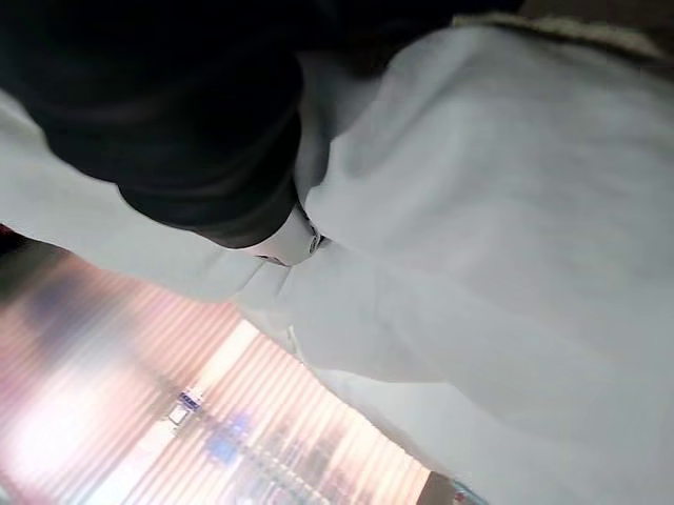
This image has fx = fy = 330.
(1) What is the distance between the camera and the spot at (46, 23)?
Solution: About 8.6 cm.
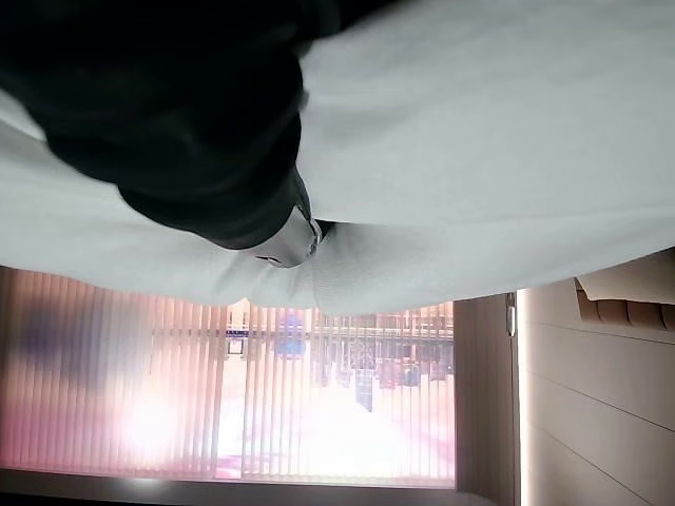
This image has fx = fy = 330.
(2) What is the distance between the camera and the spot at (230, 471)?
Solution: About 150.9 cm.
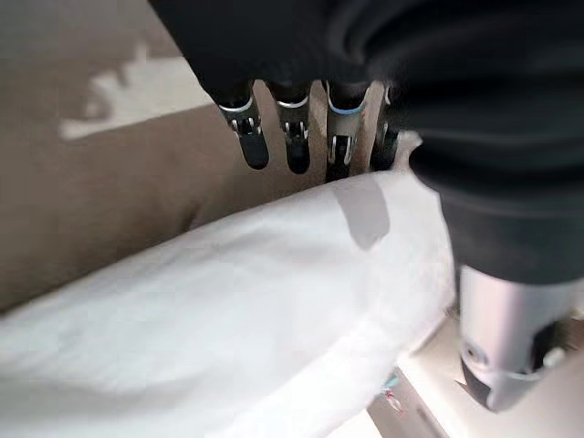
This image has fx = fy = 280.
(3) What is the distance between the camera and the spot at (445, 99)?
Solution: About 6.7 cm.
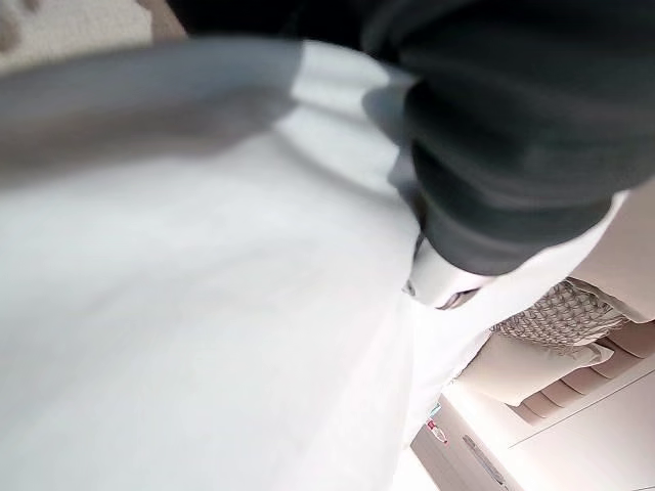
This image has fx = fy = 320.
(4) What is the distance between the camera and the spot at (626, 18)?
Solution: About 8.6 cm.
